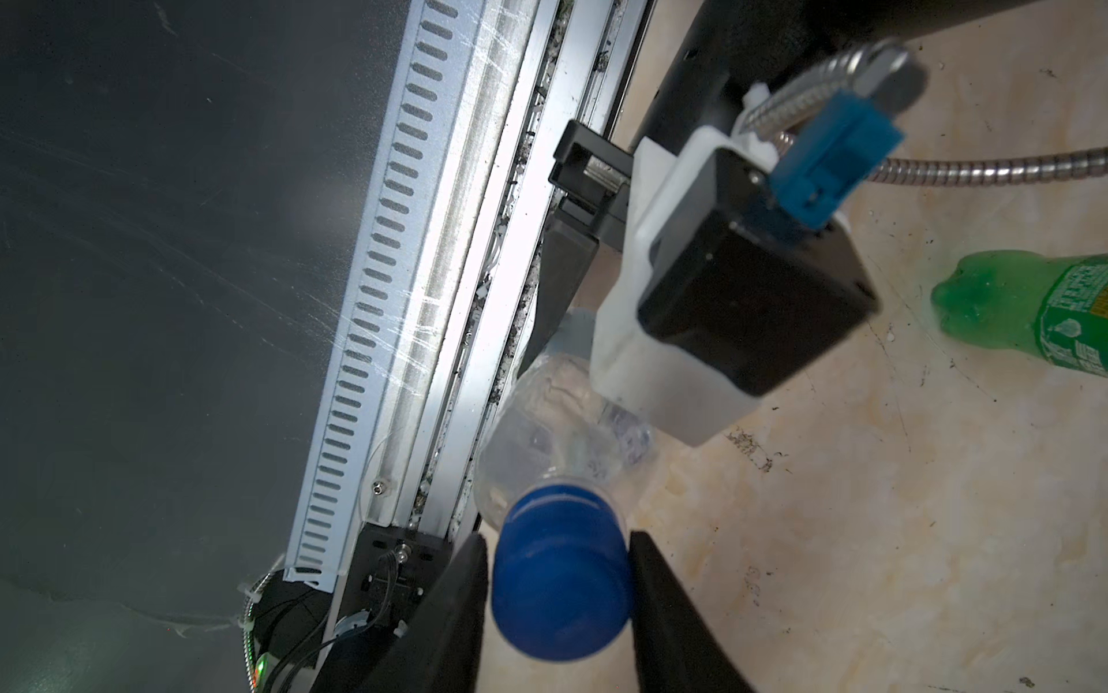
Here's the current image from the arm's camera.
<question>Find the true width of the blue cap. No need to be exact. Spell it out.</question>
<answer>Three centimetres</answer>
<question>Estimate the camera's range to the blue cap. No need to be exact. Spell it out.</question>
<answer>Eight centimetres</answer>
